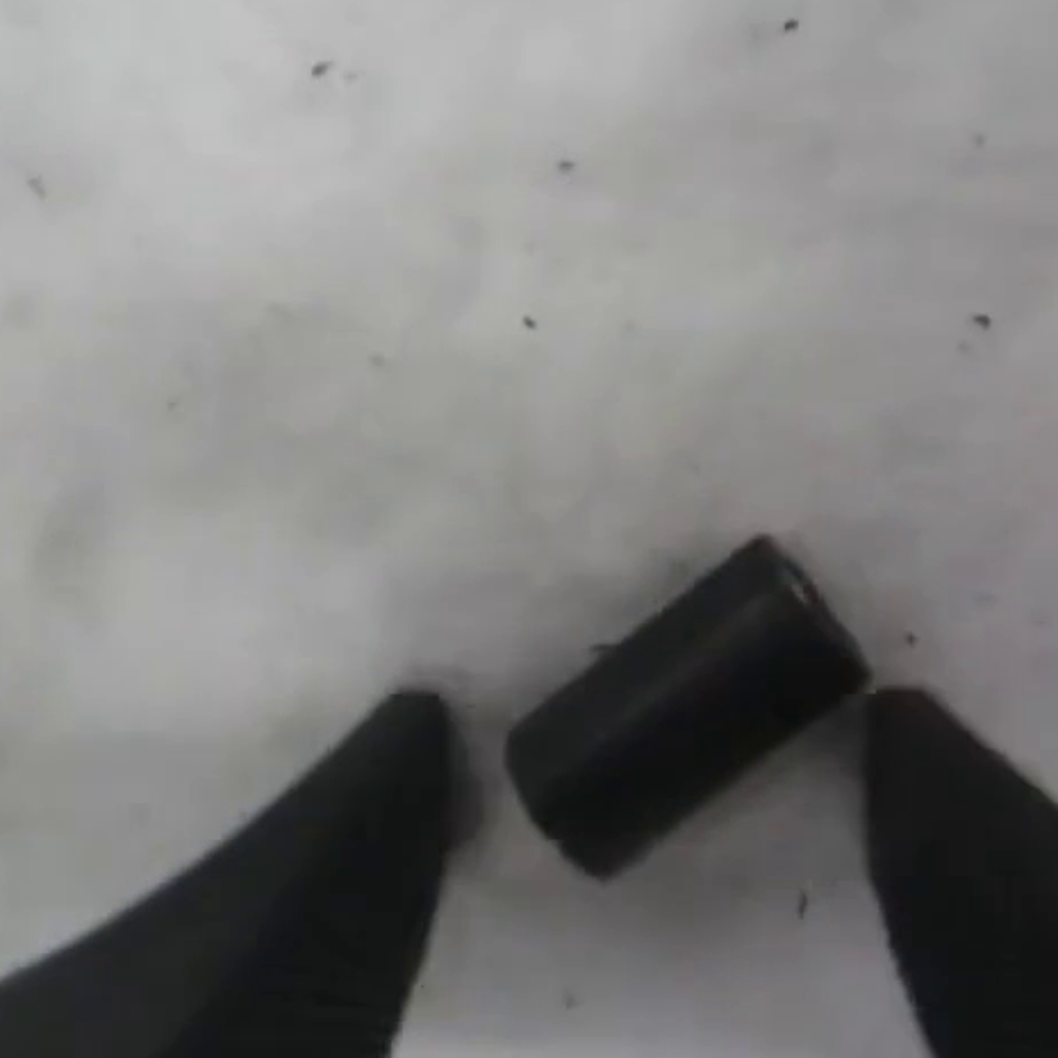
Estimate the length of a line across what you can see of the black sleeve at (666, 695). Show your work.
Physical size ≈ 1.7 cm
Endpoints: (623, 637), (731, 780)
Apparent size = √((731 - 623)² + (780 - 637)²) = 179 px
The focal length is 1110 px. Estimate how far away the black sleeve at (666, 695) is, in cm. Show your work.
Distance from the camera = focal length · physical size / apparent size = 1110 · 1.7 / 179 = 10.5 cm
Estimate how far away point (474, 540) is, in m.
0.115
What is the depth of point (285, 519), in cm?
11.4
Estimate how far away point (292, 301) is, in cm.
11.0
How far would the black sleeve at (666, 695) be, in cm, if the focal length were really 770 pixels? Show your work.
Distance from the camera = focal length · physical size / apparent size = 770 · 1.7 / 179 = 7.3 cm
